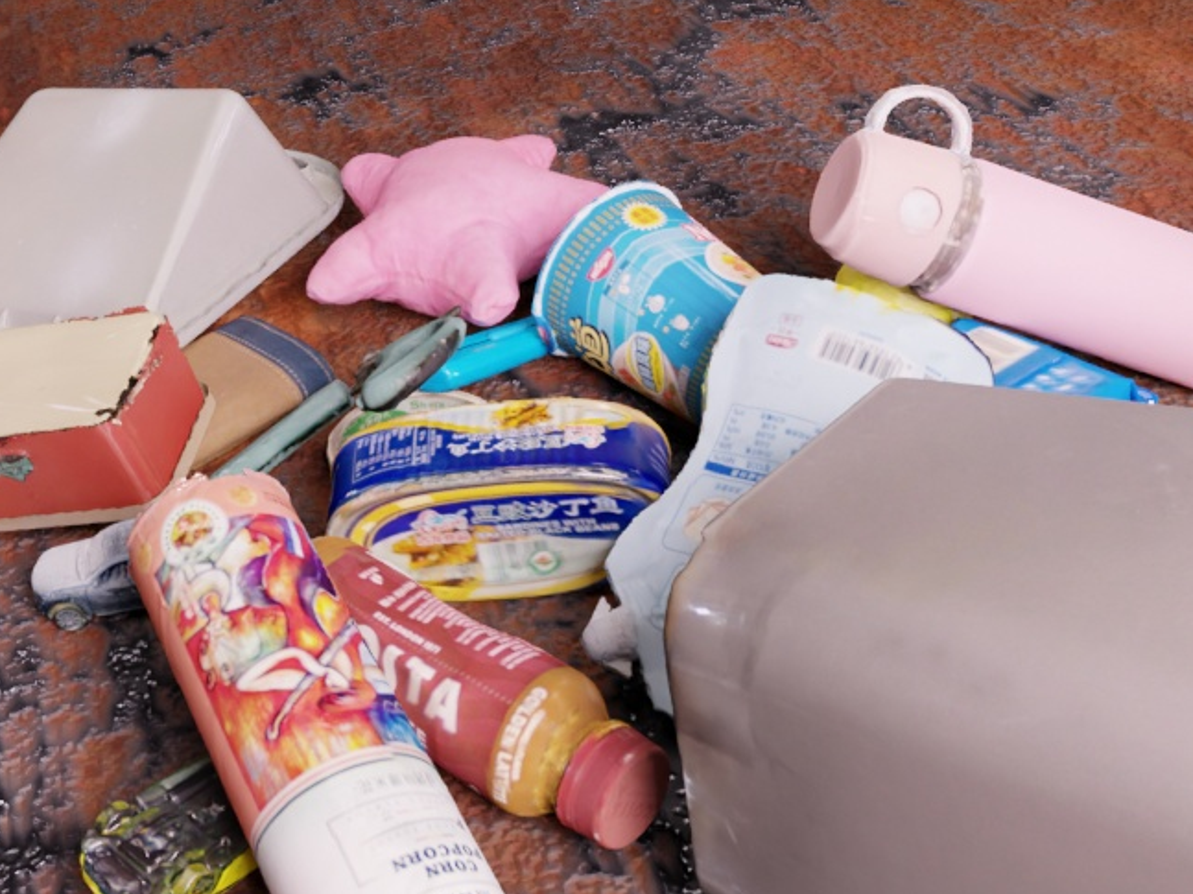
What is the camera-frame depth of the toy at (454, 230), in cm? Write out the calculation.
Edge pixels: (343, 188), (606, 188)
Actual size across the line of sight ~ 14.3 cm
Apparent size = 606 - 343 = 263 px
Focal length ~ 1690 px
Depth = focal length * actual size / apparent size = 1690 * 14.3 / 263 = 91.9 cm
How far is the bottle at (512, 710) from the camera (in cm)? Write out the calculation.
Edge pixels: (320, 557), (668, 767)
Actual size across the line of sight ~ 15.4 cm
Apparent size = sqrt((668 - 320)**2 + (767 - 557)**2) = 406 px
Depth = focal length * actual size / apparent size = 1690 * 15.4 / 406 = 64.1 cm
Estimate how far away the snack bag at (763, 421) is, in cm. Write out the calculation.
Edge pixels: (923, 303), (587, 648)
Actual size across the line of sight ~ 18.7 cm
Apparent size = sqrt((923 - 587)**2 + (648 - 303)**2) = 482 px
Depth = focal length * actual size / apparent size = 1690 * 18.7 / 482 = 65.6 cm
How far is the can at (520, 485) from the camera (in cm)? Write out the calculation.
Edge pixels: (330, 466), (670, 479)
Actual size across the line of sight ~ 14.4 cm
Apparent size = sqrt((670 - 330)**2 + (479 - 466)**2) = 340 px
Depth = focal length * actual size / apparent size = 1690 * 14.4 / 340 = 71.6 cm
